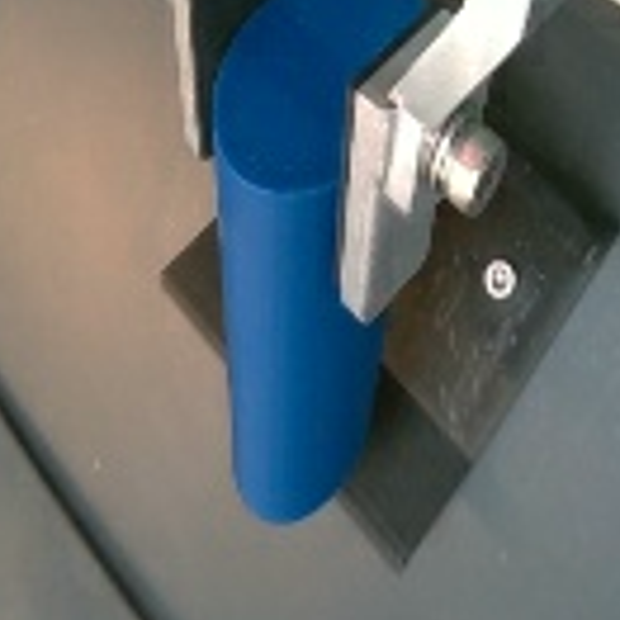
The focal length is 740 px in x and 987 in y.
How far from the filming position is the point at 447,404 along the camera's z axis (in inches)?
10.44

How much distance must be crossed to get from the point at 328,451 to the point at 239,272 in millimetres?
57

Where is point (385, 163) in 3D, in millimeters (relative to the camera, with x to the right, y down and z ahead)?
(11, -16, 107)

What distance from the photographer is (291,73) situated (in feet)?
0.45

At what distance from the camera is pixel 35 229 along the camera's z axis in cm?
35.4

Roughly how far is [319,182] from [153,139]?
0.21 metres

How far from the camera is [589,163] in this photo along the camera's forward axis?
0.25 metres

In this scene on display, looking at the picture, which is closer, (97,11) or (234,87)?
(234,87)

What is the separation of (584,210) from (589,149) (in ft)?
0.05

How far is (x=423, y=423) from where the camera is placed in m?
0.27

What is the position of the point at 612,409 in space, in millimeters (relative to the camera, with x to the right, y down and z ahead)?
(100, 25, 249)

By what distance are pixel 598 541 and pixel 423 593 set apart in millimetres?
65

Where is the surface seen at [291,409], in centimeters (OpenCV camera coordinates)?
(-0.5, 1.8, 17.3)

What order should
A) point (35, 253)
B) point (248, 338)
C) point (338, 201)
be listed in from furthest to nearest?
point (35, 253) → point (248, 338) → point (338, 201)

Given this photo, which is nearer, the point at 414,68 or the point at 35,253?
the point at 414,68

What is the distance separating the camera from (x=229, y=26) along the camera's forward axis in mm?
144

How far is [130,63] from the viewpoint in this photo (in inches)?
12.63

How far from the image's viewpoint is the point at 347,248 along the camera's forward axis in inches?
5.01

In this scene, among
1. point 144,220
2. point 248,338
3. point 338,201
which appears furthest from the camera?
point 144,220

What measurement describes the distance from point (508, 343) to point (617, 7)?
0.09 meters

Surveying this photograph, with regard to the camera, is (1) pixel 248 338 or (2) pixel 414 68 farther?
(1) pixel 248 338

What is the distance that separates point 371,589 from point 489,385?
0.265ft

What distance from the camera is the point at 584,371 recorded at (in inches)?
9.91
